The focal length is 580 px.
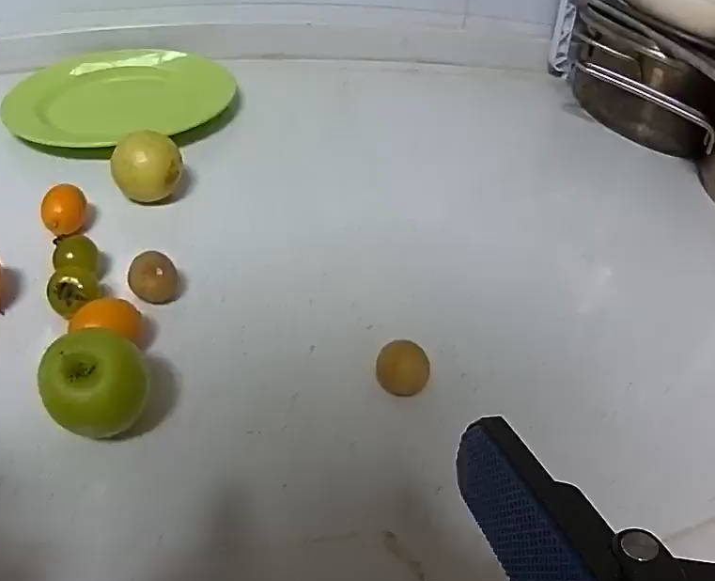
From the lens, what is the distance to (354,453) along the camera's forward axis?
0.856 feet

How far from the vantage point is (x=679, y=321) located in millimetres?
367

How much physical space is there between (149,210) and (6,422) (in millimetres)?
189

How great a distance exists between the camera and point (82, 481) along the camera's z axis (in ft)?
0.733

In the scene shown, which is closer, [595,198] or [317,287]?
[317,287]

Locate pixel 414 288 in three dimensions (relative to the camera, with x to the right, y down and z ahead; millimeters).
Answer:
(35, -1, 354)

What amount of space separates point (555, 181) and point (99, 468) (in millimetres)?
422

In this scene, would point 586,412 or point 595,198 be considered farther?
point 595,198

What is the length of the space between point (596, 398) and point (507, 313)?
77 millimetres

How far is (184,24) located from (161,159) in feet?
0.977

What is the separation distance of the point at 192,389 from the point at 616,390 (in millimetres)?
237

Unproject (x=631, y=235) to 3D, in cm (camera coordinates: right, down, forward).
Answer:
(22.9, -4.0, 43.9)

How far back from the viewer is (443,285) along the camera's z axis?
360 mm

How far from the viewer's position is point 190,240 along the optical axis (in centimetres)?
35.7

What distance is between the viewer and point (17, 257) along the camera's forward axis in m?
0.320

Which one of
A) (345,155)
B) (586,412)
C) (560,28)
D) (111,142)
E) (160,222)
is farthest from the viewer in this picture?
(560,28)

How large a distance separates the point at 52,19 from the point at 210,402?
1.688 feet

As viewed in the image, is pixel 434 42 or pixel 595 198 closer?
pixel 595 198

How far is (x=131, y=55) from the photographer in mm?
542

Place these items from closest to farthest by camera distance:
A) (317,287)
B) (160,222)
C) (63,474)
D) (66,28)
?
(63,474)
(317,287)
(160,222)
(66,28)

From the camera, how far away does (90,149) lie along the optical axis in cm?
42.7

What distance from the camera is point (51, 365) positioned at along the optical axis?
0.714 feet

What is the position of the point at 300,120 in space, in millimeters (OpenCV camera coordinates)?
(-49, -152, 505)
